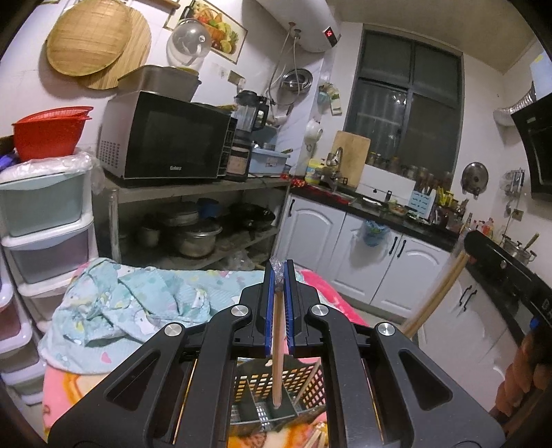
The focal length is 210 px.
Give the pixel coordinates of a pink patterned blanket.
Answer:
(62, 383)

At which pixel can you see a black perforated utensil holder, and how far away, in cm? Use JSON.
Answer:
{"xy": [304, 385], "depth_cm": 25.3}

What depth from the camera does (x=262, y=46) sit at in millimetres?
1158

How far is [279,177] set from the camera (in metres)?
1.468

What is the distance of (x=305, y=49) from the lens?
137.7 centimetres

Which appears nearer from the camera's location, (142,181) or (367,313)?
(142,181)

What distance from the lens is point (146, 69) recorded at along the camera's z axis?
0.416 m

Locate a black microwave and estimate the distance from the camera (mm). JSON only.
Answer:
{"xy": [165, 141], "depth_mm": 558}

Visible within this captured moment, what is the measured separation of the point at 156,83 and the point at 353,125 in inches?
73.67

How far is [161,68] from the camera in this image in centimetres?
43.1

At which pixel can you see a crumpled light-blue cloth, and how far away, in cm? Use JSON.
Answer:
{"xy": [137, 303], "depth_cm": 37.1}

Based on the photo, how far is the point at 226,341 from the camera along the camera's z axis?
60 mm

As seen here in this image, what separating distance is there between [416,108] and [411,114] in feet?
0.336

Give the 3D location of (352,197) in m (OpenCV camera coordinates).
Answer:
(0.646, -0.188, 1.696)

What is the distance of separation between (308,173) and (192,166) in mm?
1366

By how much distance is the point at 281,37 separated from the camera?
1242 mm

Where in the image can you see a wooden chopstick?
(276, 351)

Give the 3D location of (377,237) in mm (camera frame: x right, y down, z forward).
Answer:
(619, 108, 1180)

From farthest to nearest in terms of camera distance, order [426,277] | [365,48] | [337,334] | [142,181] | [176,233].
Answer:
[365,48], [426,277], [176,233], [142,181], [337,334]

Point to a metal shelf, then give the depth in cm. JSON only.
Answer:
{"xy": [193, 190], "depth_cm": 71.6}

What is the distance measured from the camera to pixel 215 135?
28.44 inches

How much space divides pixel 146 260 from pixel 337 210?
1156 mm

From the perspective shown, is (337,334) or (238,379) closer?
(337,334)
